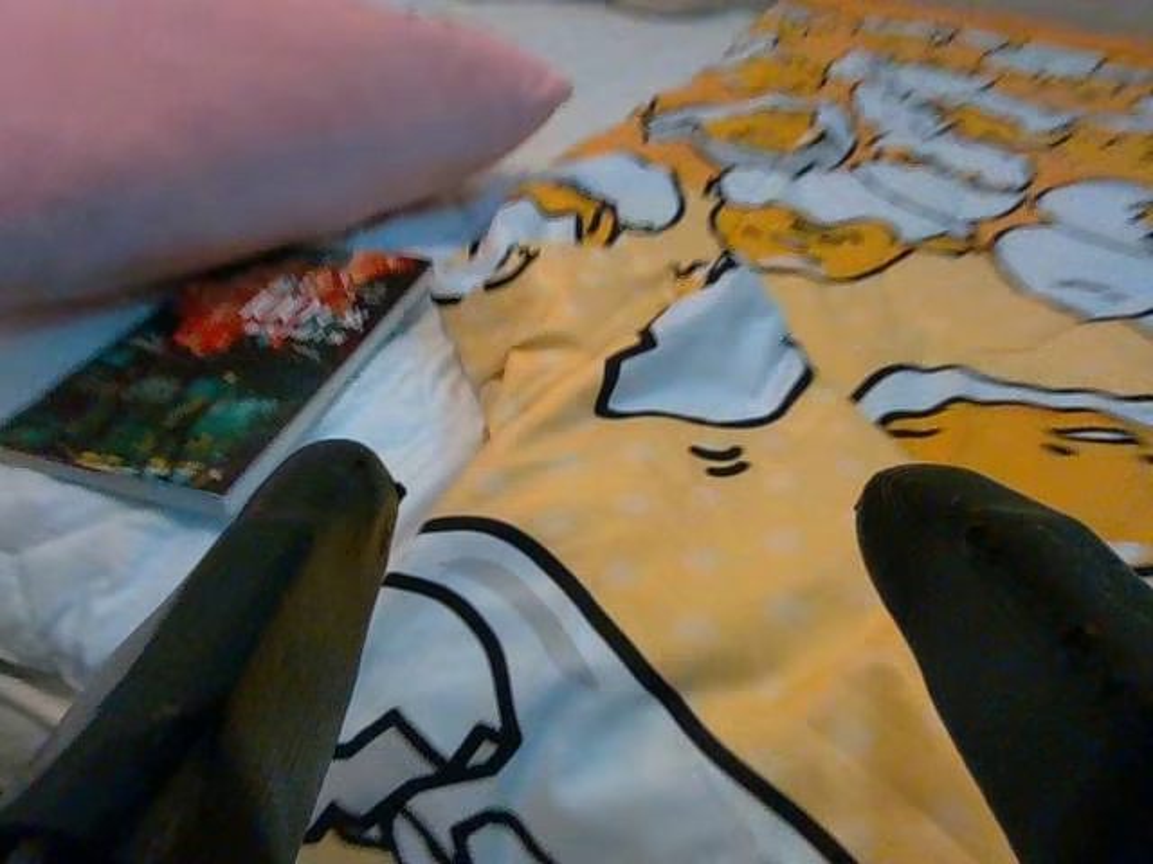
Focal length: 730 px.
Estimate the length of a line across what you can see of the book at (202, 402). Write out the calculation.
Real size ≈ 19.7 cm
Edges: (94, 487), (389, 256)
Size in the image = sqrt((389 - 94)^2 + (487 - 256)^2) = 375 px
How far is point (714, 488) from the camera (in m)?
0.265
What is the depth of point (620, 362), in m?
0.298
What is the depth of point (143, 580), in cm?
29.7
